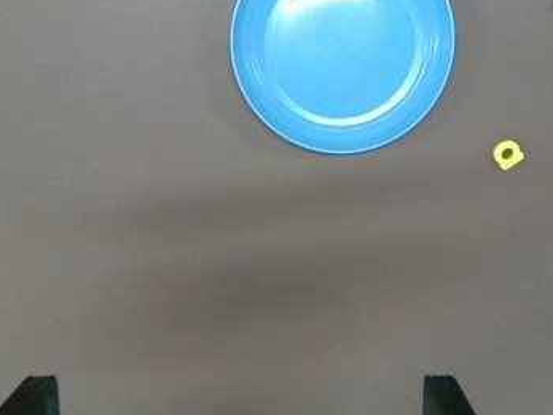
**Relative to where the hand is now, is the blue plate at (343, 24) left or right? Format: JSON**
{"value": "right"}

**How much farther forward along the approach axis is the blue plate than the fingertips? Use meters. Format: JSON**
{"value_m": 0.405}

